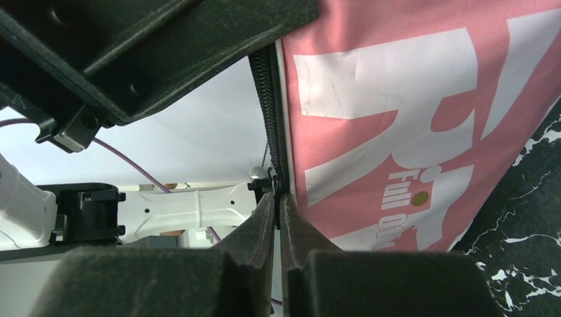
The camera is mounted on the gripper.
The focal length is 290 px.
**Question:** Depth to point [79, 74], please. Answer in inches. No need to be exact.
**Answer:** 4 inches.

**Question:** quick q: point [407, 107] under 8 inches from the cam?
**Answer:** Yes.

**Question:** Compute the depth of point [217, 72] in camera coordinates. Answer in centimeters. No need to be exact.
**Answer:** 10 centimeters.

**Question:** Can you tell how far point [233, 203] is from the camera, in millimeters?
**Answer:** 443 millimeters.

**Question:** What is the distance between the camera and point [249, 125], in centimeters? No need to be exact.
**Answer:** 76 centimeters.

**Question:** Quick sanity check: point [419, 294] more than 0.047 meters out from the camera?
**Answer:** No.

